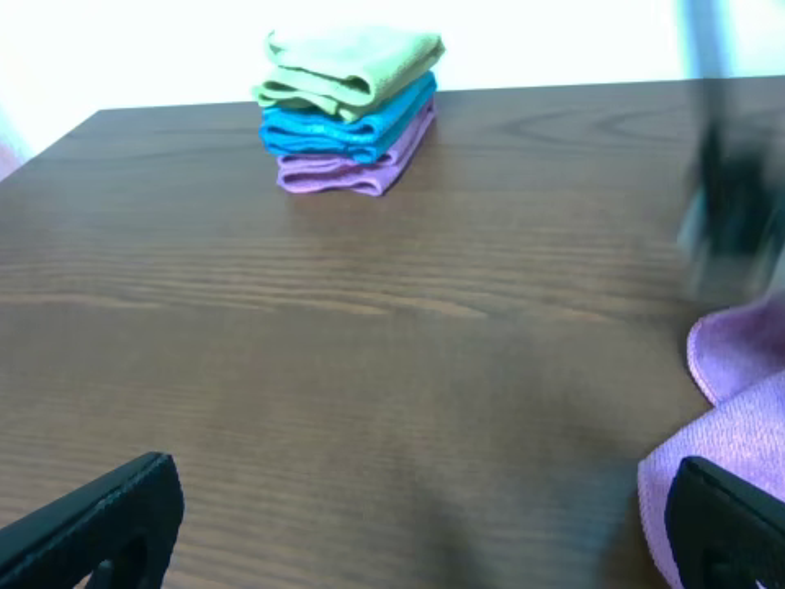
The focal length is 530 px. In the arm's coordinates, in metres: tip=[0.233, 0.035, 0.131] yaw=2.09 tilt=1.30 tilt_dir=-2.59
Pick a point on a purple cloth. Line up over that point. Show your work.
Purple cloth: pixel (772, 354)
Spot straight below the gripper: below the picture
Gap right in the picture ≈ 0.169 m
Gap up in the picture ≈ 0.135 m
Picture right, in the arm's axes = (cos(yaw), sin(yaw)) = (cos(2.09), sin(2.09)) = (-0.496, 0.868)
Picture up, in the arm's axes = (-sin(yaw), cos(yaw)) = (-0.868, -0.496)
Move = gap right × picture right + gap up × picture up = 0.169 × (-0.496, 0.868) + 0.135 × (-0.868, -0.496) = (-0.201, 0.080) m
New position = tip + move = (0.233, 0.035) + (-0.201, 0.080) = (0.032, 0.115) m
Length of the move = √((-0.201)² + 0.080²) = 0.216 m
Already lined up (within 0.02 m)? 0.216 ≥ 0.02, so no
